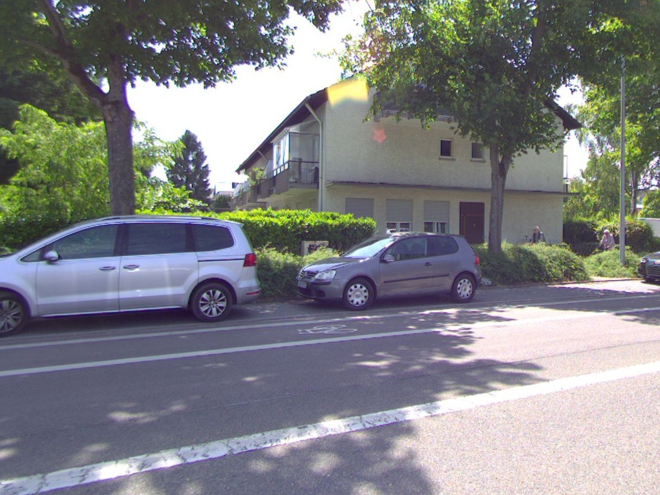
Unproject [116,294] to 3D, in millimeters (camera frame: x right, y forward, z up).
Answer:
(-3217, 8618, -671)

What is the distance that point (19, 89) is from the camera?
85.9 feet

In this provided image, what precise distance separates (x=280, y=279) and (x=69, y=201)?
7559 millimetres

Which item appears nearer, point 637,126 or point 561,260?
point 561,260

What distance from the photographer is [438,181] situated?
76.3 feet

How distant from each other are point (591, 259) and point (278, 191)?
1583 centimetres

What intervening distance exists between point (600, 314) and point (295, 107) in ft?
58.0

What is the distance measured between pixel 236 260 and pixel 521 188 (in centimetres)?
1733

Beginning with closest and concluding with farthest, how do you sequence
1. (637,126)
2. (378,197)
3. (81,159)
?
(81,159)
(637,126)
(378,197)

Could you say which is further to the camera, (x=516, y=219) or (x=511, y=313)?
(x=516, y=219)

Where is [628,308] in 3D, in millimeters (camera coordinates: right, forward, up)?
(5691, 9577, -1124)

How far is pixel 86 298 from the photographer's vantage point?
8.50 m

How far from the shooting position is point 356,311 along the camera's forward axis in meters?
10.1

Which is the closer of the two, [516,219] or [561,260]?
[561,260]

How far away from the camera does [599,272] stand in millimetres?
16898

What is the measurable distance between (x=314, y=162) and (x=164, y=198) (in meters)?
6.41

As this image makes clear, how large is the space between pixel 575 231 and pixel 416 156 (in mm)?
9376

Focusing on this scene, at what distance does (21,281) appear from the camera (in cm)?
820

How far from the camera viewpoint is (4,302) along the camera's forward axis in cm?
822

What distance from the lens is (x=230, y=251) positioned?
9340 millimetres

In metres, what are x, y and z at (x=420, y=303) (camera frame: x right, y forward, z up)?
(1.89, 10.88, -1.11)

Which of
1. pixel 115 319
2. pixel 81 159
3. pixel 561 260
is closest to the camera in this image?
pixel 115 319

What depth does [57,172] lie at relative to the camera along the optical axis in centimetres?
1427
